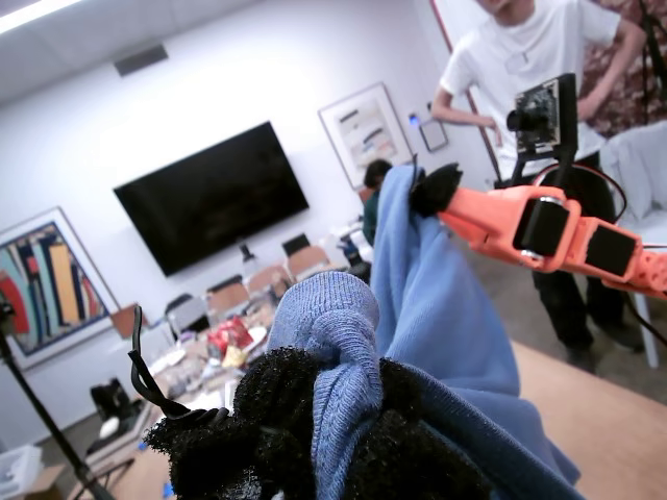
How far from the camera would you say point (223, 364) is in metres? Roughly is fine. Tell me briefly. Close to 1.1 meters.
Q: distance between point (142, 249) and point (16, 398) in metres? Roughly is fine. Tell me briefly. It's about 1.9 meters.
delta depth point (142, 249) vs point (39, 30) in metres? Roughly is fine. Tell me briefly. About 0.8 meters.
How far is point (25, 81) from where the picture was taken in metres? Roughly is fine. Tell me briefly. Its depth is about 3.2 meters.
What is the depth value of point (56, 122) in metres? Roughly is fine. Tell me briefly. Maybe 3.3 meters.
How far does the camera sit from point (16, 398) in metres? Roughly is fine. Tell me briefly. About 3.4 meters from the camera.
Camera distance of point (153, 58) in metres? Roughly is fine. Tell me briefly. I'd say 3.4 meters.
